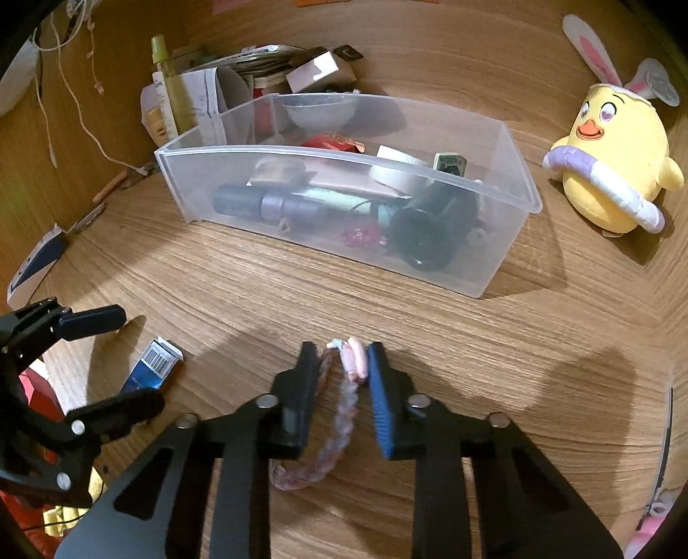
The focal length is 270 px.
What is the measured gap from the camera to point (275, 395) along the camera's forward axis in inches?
3.27

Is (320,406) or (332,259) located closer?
(320,406)

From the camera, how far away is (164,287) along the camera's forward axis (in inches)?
6.63

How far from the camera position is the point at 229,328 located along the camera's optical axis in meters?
0.145

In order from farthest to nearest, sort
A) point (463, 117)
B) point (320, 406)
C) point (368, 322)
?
point (463, 117), point (368, 322), point (320, 406)

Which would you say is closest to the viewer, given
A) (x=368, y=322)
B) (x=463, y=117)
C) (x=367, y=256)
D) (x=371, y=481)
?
(x=371, y=481)

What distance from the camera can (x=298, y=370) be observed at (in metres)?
0.096

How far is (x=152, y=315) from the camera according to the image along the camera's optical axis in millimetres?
152

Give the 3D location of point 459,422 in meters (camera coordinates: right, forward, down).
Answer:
(0.037, 0.068, 0.042)

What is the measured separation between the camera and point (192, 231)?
20.8 cm

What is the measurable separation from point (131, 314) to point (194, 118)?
0.302 meters

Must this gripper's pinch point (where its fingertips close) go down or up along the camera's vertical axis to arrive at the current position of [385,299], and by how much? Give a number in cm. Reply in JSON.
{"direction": "up", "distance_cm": 2.9}

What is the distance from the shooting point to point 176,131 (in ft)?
0.912

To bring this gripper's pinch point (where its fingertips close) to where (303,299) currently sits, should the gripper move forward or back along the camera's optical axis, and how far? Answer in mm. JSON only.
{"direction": "forward", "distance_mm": 26}

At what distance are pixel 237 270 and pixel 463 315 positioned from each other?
0.486 feet

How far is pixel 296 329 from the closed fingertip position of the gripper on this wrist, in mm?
31

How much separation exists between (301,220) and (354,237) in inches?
1.41

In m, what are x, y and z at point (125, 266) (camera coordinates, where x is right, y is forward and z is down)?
(-0.198, 0.188, -0.017)

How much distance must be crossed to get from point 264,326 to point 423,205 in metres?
0.105

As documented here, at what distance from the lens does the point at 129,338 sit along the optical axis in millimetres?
140

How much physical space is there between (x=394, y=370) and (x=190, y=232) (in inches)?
8.09

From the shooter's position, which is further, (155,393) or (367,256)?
(367,256)

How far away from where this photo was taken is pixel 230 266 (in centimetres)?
17.7

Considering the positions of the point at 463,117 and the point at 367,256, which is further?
the point at 463,117

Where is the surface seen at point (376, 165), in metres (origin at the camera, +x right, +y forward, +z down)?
(0.017, 0.109, -0.053)

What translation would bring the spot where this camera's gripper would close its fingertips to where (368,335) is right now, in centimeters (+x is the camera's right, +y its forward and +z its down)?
(1.5, 0.9, -1.0)

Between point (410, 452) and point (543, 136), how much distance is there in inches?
16.11
